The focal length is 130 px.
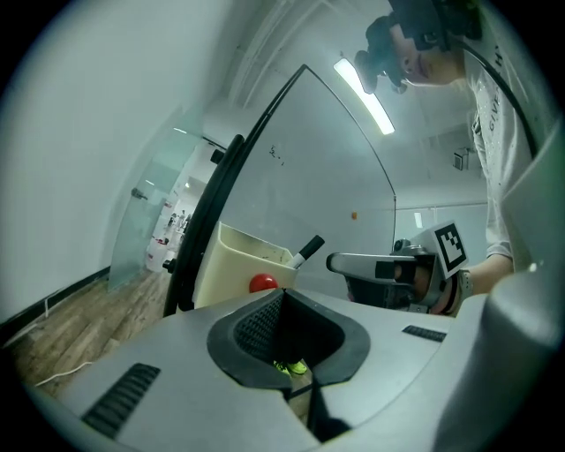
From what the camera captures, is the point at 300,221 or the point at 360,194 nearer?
the point at 300,221

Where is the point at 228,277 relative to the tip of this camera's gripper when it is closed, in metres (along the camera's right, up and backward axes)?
(-0.070, -0.006, -0.028)

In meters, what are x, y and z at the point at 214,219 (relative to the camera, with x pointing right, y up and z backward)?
(-0.118, 0.010, -0.215)

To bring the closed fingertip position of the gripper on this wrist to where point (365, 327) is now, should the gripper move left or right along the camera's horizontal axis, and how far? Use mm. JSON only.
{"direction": "right", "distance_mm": 34}

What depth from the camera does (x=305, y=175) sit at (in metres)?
0.340

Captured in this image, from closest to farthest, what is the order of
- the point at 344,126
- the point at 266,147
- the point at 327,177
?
the point at 266,147
the point at 327,177
the point at 344,126

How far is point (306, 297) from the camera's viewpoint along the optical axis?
0.305ft

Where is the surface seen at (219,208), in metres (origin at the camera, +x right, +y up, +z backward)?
(-0.111, 0.028, -0.217)

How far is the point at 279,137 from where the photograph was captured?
11.30 inches

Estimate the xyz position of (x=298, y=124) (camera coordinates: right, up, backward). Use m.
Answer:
(0.044, 0.287, -0.327)

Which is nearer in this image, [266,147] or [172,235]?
[266,147]

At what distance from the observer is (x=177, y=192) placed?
79.40 inches

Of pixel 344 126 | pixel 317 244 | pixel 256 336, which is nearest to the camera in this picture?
pixel 256 336

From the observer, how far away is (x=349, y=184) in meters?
0.493

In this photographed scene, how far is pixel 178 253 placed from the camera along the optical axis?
18.7 cm

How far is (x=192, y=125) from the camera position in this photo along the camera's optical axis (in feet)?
4.946

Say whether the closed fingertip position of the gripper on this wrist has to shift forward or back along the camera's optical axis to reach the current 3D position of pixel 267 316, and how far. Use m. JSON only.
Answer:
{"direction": "back", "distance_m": 0.029}

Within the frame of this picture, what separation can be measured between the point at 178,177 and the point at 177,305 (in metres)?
2.534

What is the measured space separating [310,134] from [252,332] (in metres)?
0.457

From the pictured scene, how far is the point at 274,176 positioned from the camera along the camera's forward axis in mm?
279

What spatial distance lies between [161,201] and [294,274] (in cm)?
247.0

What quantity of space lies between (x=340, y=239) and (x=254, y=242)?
0.341m

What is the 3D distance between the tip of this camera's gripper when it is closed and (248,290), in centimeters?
6.7

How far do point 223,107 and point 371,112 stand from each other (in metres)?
2.538

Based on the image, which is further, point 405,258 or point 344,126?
point 344,126

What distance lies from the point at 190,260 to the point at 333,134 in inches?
23.25

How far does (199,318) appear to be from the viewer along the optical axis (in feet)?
0.198
